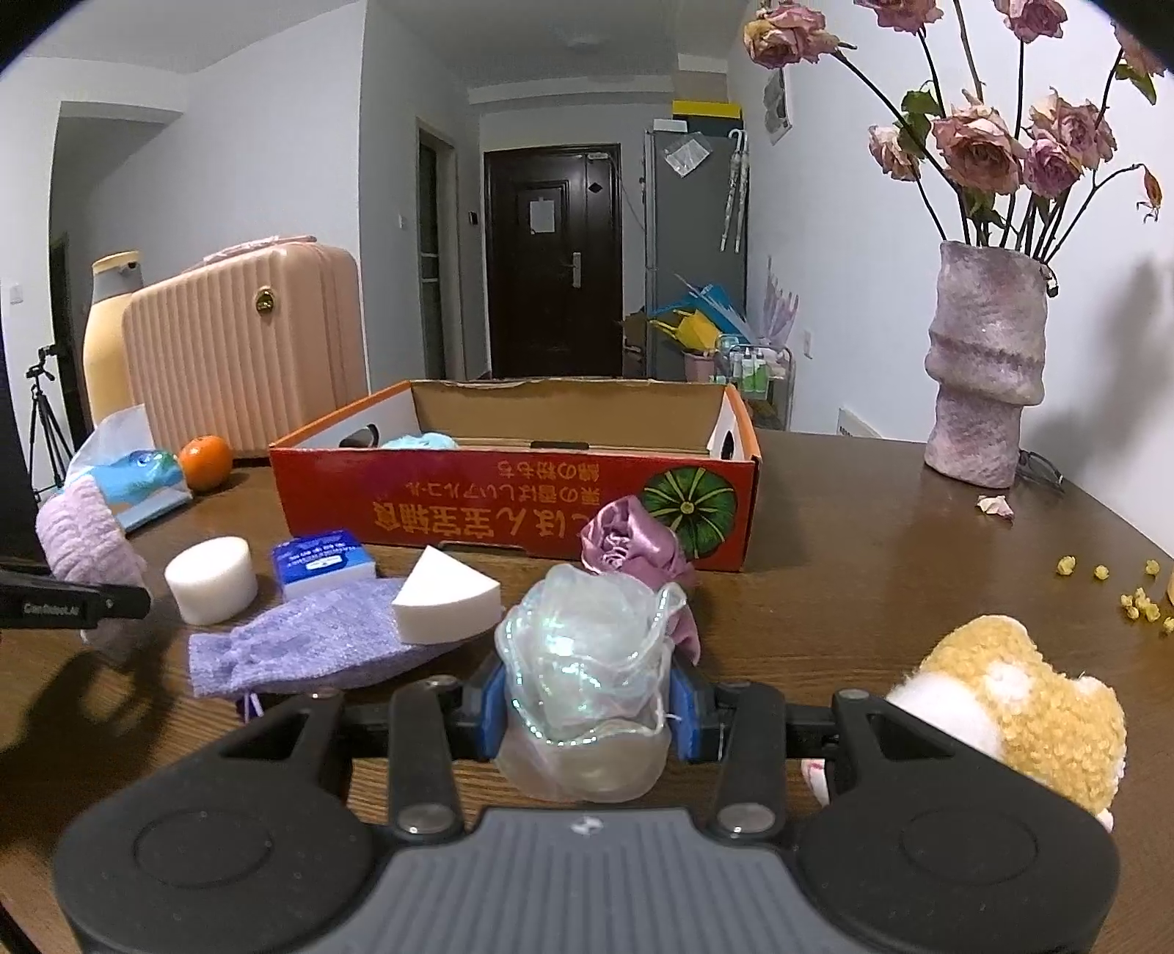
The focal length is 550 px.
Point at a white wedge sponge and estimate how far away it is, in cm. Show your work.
Location: (446, 601)
Edges: (403, 586), (485, 631)
Size in pixels = √((485 - 403)² + (631 - 586)²) = 94 px
Real size ≈ 3.7 cm
Distance = focal length · real size / size in pixels = 550 · 3.7 / 94 = 21.6 cm
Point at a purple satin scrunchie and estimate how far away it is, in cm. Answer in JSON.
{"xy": [625, 538], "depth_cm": 25.6}
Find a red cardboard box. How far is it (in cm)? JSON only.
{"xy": [679, 468], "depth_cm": 29.1}
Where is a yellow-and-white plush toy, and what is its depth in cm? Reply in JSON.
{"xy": [984, 687], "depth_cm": 14.3}
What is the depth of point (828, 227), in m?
1.37
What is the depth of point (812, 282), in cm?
158.9
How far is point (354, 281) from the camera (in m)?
0.54
